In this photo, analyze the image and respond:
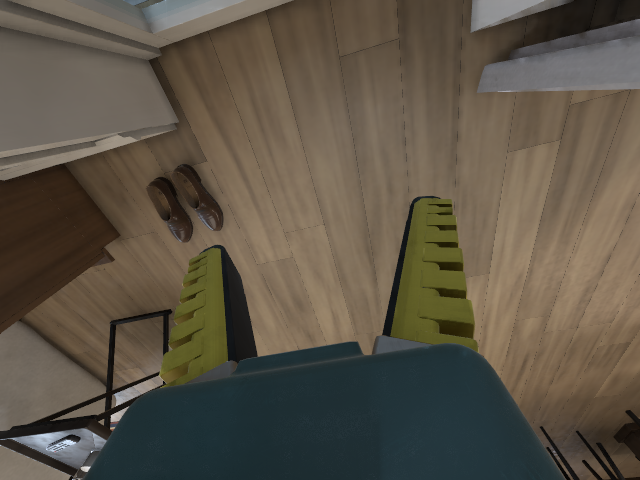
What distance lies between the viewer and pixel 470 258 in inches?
44.88

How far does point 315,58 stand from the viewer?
0.741 m

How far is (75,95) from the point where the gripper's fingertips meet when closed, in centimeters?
69.5

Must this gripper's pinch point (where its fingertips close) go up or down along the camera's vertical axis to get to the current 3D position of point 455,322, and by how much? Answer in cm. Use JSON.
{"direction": "down", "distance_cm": 1.9}

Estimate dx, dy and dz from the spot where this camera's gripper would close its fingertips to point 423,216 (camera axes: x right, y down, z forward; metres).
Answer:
(0.048, -0.012, -0.034)

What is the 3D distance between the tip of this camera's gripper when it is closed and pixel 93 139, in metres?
0.748

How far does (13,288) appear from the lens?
69.7cm

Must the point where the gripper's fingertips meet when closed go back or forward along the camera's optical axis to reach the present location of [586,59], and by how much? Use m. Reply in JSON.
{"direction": "forward", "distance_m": 0.314}

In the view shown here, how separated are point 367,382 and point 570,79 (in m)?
0.758

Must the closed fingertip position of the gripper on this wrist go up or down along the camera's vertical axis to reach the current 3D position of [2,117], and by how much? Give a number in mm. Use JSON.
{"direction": "up", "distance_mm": 197}

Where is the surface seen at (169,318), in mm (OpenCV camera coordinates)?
(-860, 449, 1348)

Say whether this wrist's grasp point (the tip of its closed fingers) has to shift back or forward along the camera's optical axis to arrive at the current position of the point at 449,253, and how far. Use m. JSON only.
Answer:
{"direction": "back", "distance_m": 0.060}

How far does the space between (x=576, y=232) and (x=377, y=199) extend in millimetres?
936

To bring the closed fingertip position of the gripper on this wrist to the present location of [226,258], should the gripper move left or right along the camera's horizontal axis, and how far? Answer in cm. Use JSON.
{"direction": "left", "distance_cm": 5.0}

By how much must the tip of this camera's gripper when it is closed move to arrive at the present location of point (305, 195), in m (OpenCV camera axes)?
(-0.059, -0.185, 0.832)

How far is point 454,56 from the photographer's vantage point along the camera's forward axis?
0.740 m

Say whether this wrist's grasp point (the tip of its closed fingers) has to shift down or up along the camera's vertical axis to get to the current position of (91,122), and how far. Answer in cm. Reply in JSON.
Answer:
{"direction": "up", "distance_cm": 25.9}

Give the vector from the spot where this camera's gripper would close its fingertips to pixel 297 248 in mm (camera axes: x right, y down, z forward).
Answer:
(-105, 38, 966)

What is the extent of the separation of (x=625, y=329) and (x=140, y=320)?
112.72 inches

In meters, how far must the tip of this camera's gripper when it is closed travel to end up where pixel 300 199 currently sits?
0.862
